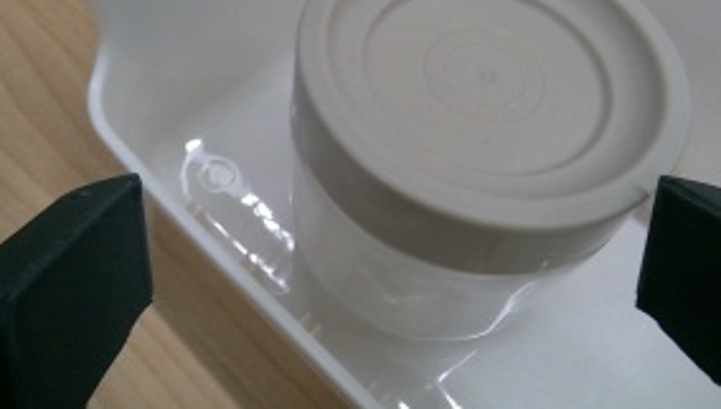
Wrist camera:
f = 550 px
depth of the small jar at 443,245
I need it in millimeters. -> 101
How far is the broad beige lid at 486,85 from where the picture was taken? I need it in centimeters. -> 11.5
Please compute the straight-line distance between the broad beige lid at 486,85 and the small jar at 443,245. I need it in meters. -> 0.037
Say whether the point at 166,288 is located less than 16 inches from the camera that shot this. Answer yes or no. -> Yes.
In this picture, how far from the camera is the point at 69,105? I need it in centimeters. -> 20.1
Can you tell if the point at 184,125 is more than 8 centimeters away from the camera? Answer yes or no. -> Yes.
